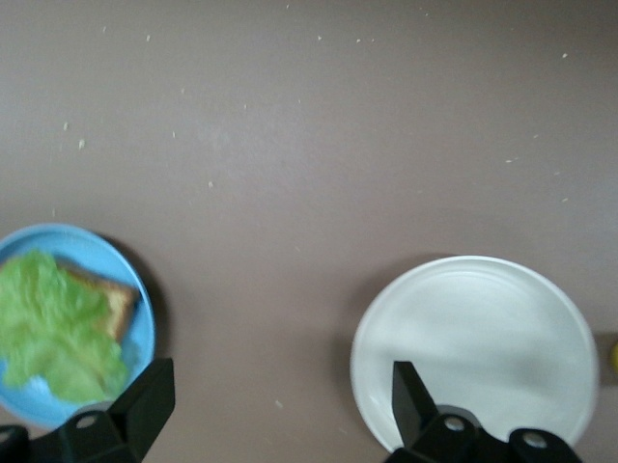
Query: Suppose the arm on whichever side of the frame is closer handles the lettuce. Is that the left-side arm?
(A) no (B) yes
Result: B
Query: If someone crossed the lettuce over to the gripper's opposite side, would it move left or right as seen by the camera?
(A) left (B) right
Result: B
